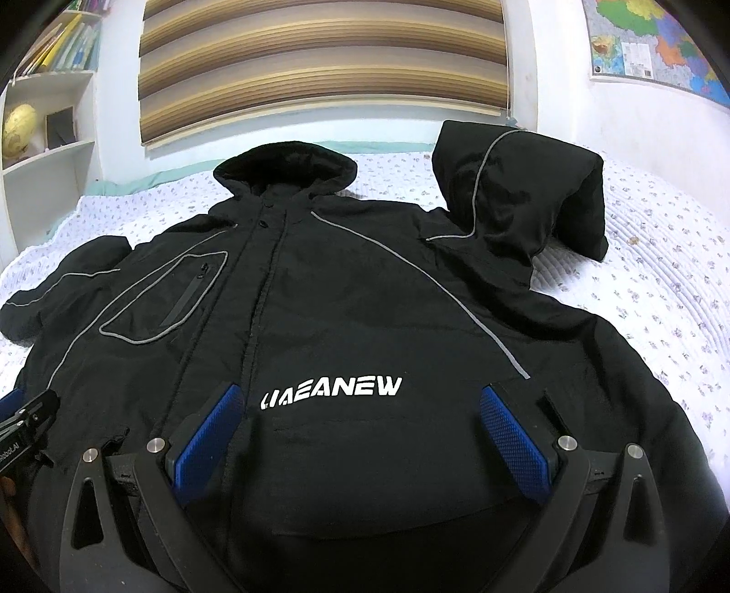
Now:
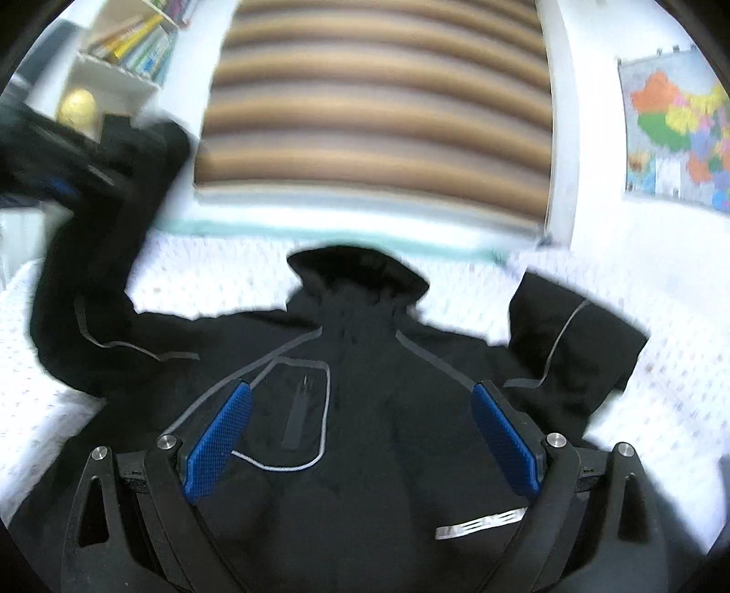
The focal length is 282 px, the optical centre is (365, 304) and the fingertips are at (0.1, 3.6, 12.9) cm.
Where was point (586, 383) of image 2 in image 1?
[512, 215]
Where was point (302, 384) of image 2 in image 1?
[201, 270]
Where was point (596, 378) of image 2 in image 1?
[524, 207]
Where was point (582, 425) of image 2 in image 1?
[522, 270]
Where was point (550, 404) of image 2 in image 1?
[474, 249]
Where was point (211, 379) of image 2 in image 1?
[125, 284]
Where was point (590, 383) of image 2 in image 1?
[517, 214]
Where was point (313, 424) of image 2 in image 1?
[195, 299]
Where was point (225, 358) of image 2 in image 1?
[142, 265]
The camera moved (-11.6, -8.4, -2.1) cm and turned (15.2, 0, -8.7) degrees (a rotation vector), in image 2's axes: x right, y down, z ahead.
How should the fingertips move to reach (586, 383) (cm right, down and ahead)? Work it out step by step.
Match in image 1: (512, 215)
Lens distortion: too large to triangulate
Depth by eye ≈ 22.8 cm
Right of the camera ≈ 24.1 cm
Down from the camera ≈ 8.6 cm
From the fingertips = (right, down, depth) − fingertips = (24.1, 8.6, 22.8) − (0.1, 3.6, 12.9) = (24.0, 5.0, 9.9) cm
Between the fingers? no
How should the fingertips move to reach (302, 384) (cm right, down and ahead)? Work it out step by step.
Match in image 1: (201, 270)
Lens distortion: too large to triangulate
Depth by eye ≈ 30.9 cm
Right of the camera ≈ -7.1 cm
Down from the camera ≈ 9.1 cm
From the fingertips = (right, down, depth) − fingertips = (-7.1, 9.1, 30.9) − (0.1, 3.6, 12.9) = (-7.2, 5.5, 18.0) cm
Between the fingers? no
